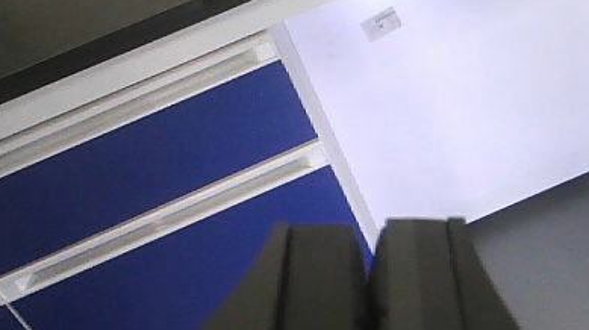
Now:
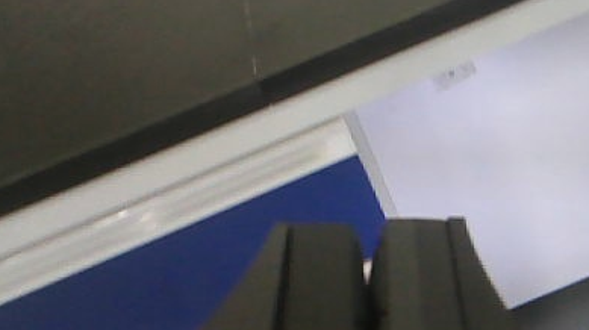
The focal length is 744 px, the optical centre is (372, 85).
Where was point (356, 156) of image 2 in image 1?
[280, 61]
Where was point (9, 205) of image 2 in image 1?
[18, 92]
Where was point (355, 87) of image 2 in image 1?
[275, 3]
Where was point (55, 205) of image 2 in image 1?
[51, 93]
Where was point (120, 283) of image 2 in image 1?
[102, 163]
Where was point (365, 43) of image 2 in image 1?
out of view
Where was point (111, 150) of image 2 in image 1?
[93, 50]
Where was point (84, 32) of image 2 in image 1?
out of view
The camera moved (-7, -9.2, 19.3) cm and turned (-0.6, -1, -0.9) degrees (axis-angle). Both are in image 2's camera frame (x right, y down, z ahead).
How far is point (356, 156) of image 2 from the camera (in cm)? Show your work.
In image 1: (280, 61)
Lens distortion: small
Without the rotation = (280, 61) rotated by (0.6, 1, 0.9) degrees = (294, 52)
Parallax in y = 52 - 156 = -104 px
Pixels from centre = 52 - 85 = -33 px
Depth = (focal length * move down - pixels from centre * move ahead) / parallax = (744 * (-9.2) - (-33) * 19.3) / (-104) = (-6844.8 - (-636.9)) / (-104) = -6207.9 / (-104) = 59.7 cm
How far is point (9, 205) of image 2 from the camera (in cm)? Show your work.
In image 1: (18, 92)
Lens distortion: small
Without the rotation = (18, 92) rotated by (0.6, 1, 0.9) degrees = (34, 79)
Parallax in y = 79 - 205 = -126 px
Pixels from centre = 79 - 85 = -6 px
Depth = (focal length * move down - pixels from centre * move ahead) / parallax = (744 * (-9.2) - (-6) * 19.3) / (-126) = (-6844.8 - (-115.8)) / (-126) = -6729 / (-126) = 53.4 cm
